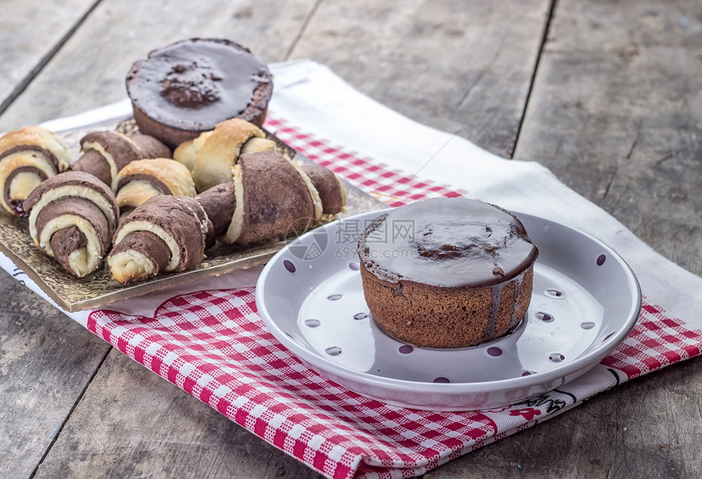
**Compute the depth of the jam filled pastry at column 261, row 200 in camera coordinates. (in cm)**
65.5 cm

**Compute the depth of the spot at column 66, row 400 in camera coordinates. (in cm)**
56.3 cm

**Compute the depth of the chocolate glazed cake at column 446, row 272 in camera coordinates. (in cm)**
54.7 cm

